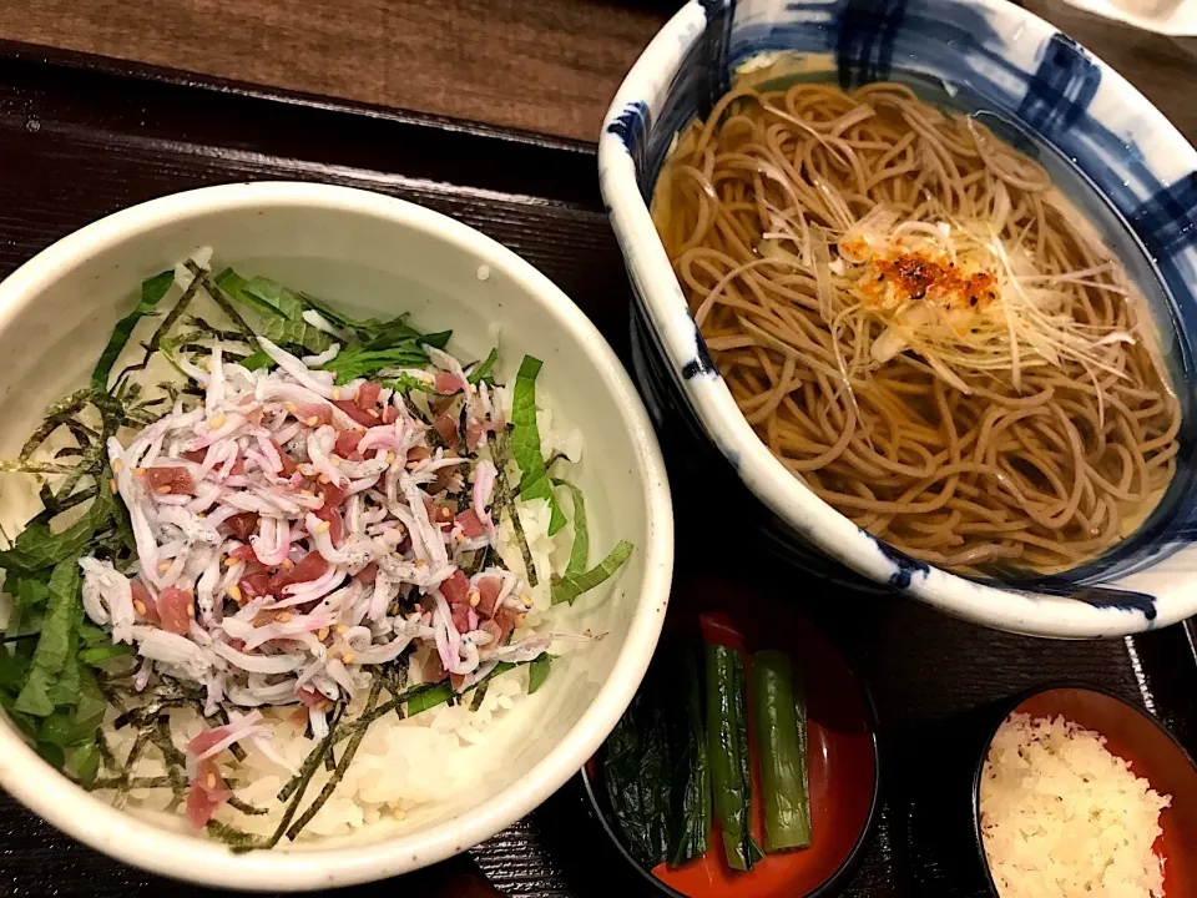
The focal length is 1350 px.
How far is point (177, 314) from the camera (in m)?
0.321
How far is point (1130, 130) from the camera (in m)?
0.354
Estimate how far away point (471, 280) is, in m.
0.327
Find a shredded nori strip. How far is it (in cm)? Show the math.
Position in the image: (339, 767)
Endpoints: (293, 841), (382, 681)
Apparent size = sqrt((382 - 293)^2 + (841 - 681)^2) = 183 px
Actual size ≈ 4.0 cm
Distance = focal length * actual size / apparent size = 1350 * 4.0 / 183 = 29.5 cm
